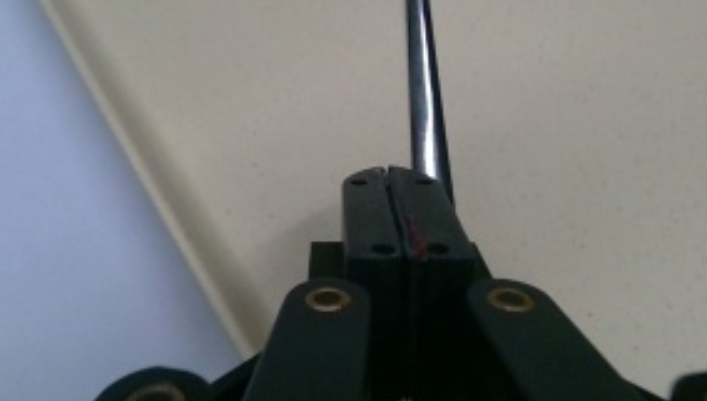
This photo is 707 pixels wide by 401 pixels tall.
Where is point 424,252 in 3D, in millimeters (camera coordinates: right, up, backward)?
(10, -8, -80)

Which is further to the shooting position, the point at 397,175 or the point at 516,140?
the point at 516,140

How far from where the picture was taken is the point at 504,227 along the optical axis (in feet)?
0.408

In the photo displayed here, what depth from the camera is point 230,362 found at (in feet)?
0.369

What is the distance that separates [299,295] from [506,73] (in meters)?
0.094

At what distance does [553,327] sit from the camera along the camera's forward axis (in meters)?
0.068

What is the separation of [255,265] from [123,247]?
0.105ft

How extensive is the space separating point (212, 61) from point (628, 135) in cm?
10.8

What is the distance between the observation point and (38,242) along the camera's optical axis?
12.5 centimetres

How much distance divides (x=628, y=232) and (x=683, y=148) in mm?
28

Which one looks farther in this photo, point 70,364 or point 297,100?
point 297,100

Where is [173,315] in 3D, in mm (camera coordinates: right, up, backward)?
(-40, -25, -117)

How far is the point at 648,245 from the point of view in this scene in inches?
4.82

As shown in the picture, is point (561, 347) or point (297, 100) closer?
point (561, 347)

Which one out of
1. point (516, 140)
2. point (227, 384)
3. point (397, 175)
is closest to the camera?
point (227, 384)

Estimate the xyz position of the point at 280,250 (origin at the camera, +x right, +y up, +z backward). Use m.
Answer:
(-0.017, -0.011, -0.122)

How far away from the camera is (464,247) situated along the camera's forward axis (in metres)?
0.081

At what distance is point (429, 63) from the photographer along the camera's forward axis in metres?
0.143

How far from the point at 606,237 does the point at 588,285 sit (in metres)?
0.012

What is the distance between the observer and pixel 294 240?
12.3 centimetres

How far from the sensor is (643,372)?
11.2 centimetres

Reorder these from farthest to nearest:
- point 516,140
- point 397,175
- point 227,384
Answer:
point 516,140, point 397,175, point 227,384

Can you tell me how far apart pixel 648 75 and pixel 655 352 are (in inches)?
2.76
